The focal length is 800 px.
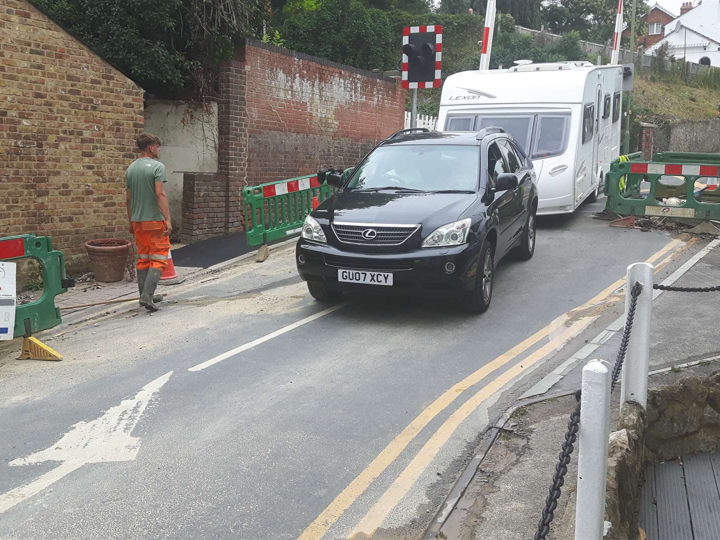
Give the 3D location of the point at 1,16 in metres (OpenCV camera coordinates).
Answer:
(-4.36, -3.09, 9.68)

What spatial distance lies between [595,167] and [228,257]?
767cm

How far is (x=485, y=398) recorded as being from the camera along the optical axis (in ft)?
19.7

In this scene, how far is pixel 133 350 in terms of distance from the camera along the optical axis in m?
7.37

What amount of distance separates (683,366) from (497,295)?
2.89 metres

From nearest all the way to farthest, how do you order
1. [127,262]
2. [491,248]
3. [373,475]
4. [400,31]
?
[373,475]
[491,248]
[127,262]
[400,31]

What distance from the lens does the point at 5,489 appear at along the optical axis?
4545mm

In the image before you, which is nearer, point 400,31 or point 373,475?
point 373,475

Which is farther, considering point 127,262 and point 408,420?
point 127,262

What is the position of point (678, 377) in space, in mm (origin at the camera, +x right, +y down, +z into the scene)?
(2449, 829, 6158)

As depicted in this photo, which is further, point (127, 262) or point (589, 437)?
point (127, 262)

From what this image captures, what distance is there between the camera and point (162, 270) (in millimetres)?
8883

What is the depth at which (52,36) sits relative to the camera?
33.7 feet

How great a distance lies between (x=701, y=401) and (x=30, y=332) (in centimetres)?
564

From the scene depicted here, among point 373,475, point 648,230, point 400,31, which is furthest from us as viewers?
point 400,31

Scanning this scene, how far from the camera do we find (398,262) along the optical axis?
7.71 metres

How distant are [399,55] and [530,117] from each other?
18.0 metres

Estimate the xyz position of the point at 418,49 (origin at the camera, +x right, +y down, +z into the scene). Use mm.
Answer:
(1002, -3800, 13742)

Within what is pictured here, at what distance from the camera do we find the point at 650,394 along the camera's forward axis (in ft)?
16.5

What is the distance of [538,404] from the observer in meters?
5.84

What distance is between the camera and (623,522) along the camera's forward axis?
3904mm

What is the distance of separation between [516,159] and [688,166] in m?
3.68

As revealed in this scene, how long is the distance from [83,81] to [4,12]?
4.33 feet
